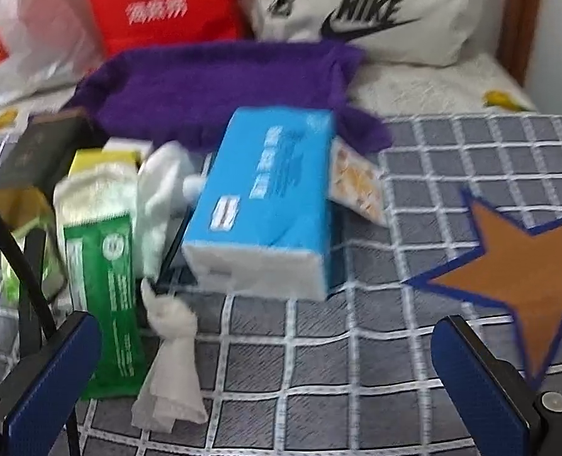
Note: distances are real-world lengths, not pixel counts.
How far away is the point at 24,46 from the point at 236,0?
32.9 cm

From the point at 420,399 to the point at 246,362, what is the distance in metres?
0.11

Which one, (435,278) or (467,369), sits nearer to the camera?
(467,369)

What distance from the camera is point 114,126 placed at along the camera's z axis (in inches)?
14.40

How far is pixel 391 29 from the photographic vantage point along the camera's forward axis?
0.46 metres

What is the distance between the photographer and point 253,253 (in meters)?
0.23

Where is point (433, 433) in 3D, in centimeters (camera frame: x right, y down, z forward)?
(8.7, 11.7, 18.5)

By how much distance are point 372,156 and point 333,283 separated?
148 millimetres

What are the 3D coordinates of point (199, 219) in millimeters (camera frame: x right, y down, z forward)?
(-52, -5, 244)

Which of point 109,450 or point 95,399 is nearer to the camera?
point 109,450

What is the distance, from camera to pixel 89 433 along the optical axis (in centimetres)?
20.4

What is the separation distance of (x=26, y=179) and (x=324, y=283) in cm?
26.2

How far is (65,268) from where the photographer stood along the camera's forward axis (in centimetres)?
26.9

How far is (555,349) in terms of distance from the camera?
0.697 ft

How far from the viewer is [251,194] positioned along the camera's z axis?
0.828 feet

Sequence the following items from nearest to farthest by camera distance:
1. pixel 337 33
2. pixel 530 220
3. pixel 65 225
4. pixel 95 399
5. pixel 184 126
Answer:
pixel 95 399
pixel 65 225
pixel 530 220
pixel 184 126
pixel 337 33

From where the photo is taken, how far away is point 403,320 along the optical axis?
241mm

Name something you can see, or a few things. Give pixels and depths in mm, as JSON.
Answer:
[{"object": "purple towel", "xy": [222, 85], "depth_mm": 469}, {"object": "white crumpled tissue", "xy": [172, 368], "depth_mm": 217}, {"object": "green packet", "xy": [109, 292], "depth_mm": 243}, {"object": "blue tissue pack", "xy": [265, 197], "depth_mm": 250}]
